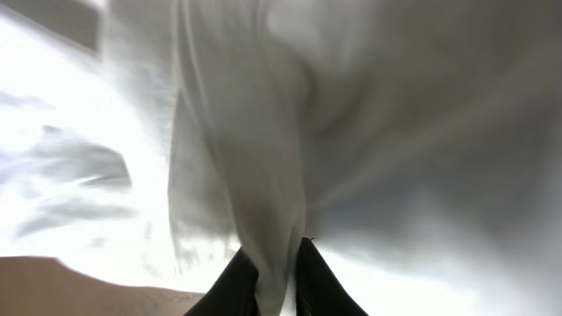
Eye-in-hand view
Operator: Find out if pixel (414, 41) is farther than 5 centimetres from the camera
(Y/N)
Robot: Y
Operator: Give the depth of pixel (16, 280) relative to the camera. Give it in centimetres. Digits only.
Robot: 14.1
Operator: Which has the lower depth value, pixel (422, 295) or pixel (184, 96)?
Robot: pixel (184, 96)
Operator: Estimate the real-world distance between pixel (111, 93) and pixel (184, 96). Give it in centimetres. Digits only.
Robot: 2.3
Operator: distance from camera to pixel (111, 93), in centimetres? Digits only.
Robot: 8.9
Operator: If I'm looking through this camera, how far away is pixel (150, 110), in centimetres? Digits only.
Robot: 9.1
Operator: Camera-to-pixel (270, 80) range, in centimetres? Digits only.
Robot: 9.0
